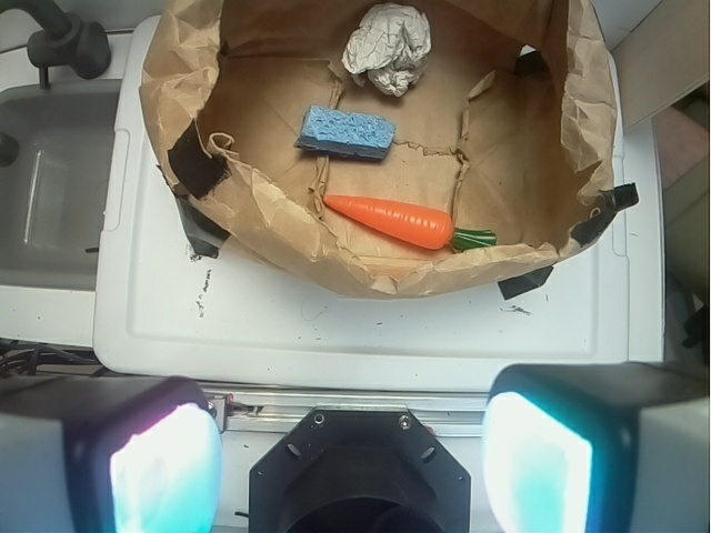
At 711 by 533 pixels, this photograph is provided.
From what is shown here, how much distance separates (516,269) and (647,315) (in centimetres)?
21.2

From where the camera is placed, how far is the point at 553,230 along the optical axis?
238 mm

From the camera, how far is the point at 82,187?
0.364 meters

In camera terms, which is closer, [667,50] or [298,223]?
[298,223]

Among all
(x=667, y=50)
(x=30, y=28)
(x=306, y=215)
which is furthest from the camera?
(x=30, y=28)

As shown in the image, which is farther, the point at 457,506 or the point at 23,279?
the point at 23,279

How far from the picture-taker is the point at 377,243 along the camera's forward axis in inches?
10.99

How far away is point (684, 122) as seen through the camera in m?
0.362

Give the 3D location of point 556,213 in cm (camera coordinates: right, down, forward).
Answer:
(14.6, -3.9, 23.9)

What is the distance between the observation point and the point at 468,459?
26.4cm

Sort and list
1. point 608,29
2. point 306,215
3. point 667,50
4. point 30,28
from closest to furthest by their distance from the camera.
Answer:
point 306,215 < point 667,50 < point 608,29 < point 30,28

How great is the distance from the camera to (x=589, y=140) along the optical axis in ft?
0.584

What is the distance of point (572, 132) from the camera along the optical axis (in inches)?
7.27

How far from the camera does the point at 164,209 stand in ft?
0.919

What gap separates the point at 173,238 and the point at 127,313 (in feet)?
0.220

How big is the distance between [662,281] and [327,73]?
1.052ft

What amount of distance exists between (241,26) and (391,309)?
0.235 meters

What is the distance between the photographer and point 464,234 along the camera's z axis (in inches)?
10.34

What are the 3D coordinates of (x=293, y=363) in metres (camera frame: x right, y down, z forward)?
(-0.032, 0.068, 0.270)

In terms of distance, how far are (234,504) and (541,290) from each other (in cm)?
28.6

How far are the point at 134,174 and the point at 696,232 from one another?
1.880 feet

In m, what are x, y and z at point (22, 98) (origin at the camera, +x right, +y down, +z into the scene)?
(-0.301, -0.166, 0.315)

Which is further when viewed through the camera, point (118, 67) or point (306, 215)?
point (118, 67)
